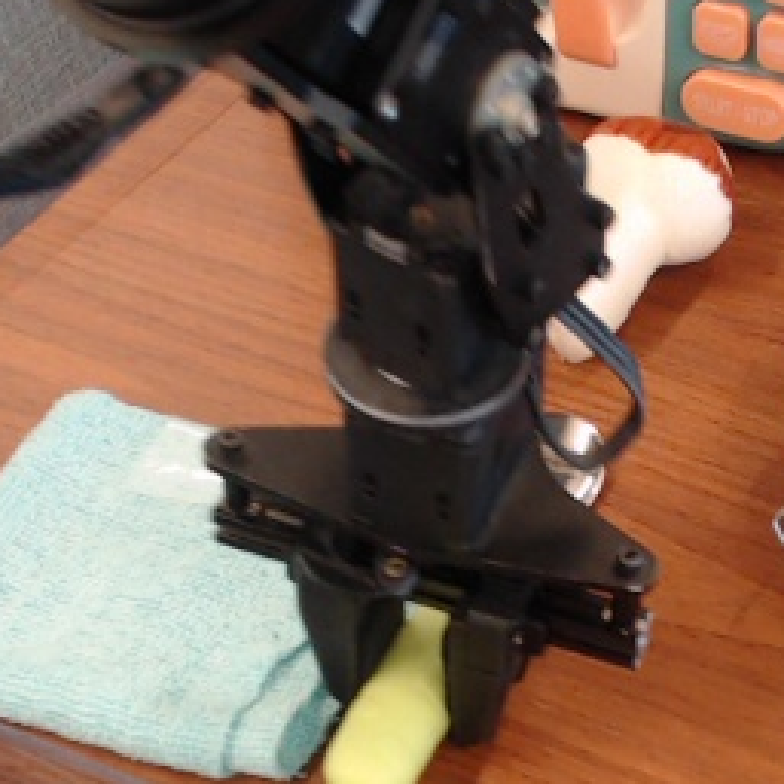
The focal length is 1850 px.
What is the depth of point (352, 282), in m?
0.35
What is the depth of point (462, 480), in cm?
37.7
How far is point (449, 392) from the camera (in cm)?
35.8
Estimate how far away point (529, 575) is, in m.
0.41
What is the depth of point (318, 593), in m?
0.41
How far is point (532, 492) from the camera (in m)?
0.41
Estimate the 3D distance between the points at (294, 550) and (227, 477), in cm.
2.3
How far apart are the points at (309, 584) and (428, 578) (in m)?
0.03
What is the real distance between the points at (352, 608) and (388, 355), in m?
0.08
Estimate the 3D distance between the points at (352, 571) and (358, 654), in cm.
3.0
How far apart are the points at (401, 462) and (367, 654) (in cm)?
7.7
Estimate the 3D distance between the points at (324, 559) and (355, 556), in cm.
0.8
